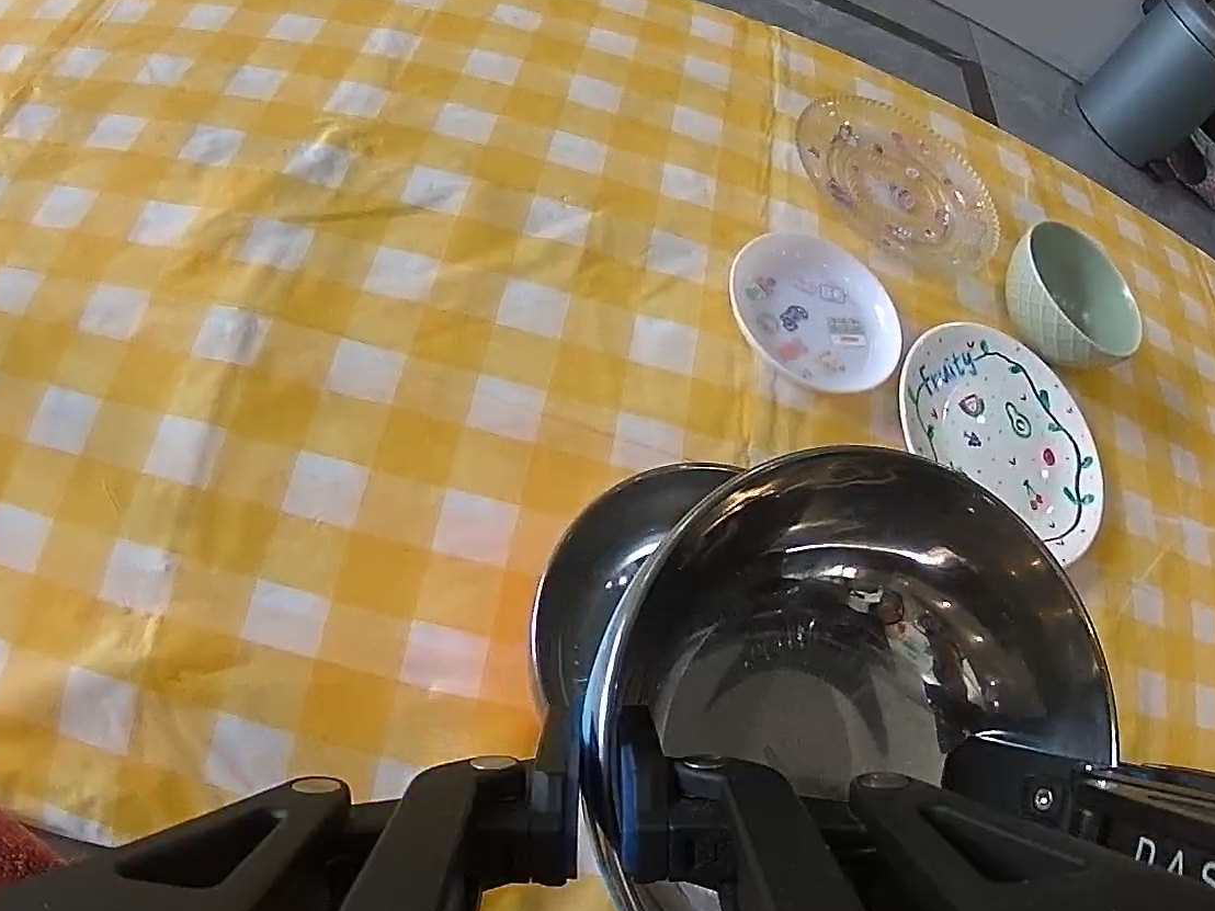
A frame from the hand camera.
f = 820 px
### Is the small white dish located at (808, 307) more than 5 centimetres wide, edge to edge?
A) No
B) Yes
B) Yes

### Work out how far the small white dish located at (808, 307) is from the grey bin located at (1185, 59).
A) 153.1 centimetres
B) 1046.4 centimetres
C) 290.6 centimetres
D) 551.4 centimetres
A) 153.1 centimetres

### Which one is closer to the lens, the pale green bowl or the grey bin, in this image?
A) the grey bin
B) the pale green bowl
B) the pale green bowl

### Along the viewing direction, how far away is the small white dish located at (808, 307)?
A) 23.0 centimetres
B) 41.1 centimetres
B) 41.1 centimetres

